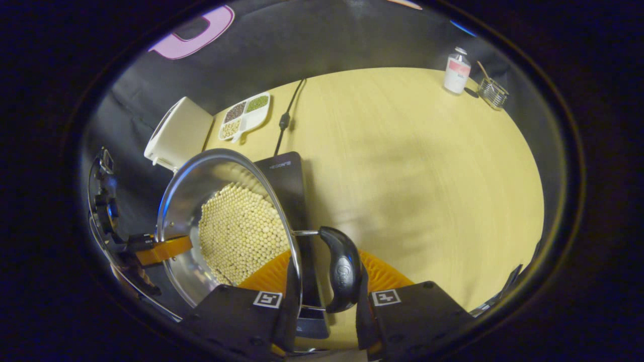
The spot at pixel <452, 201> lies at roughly 7.6 inches from the camera.
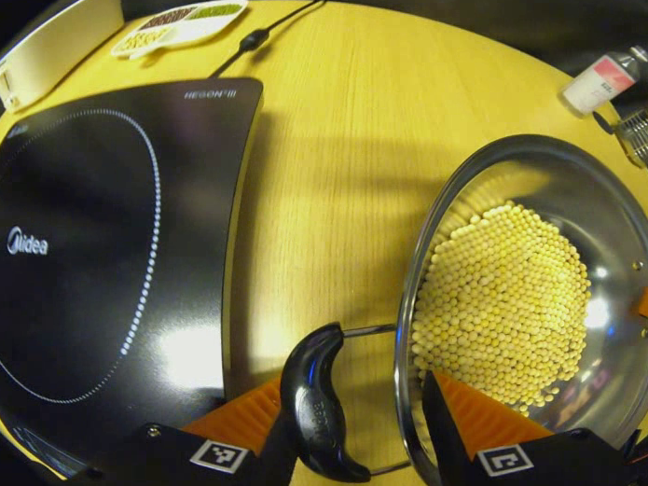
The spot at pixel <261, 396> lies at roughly 4.3 inches from the camera.
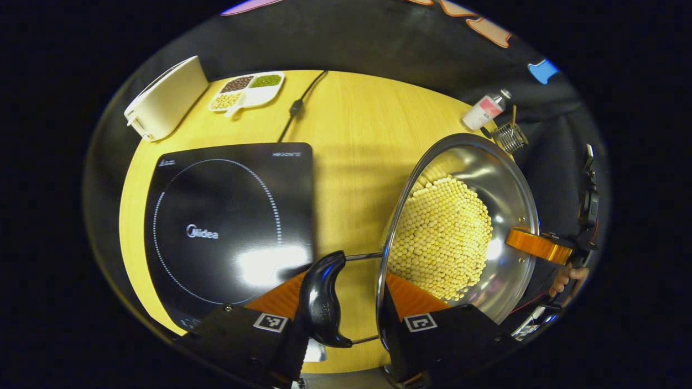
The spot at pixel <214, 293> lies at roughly 5.2 inches from the camera.
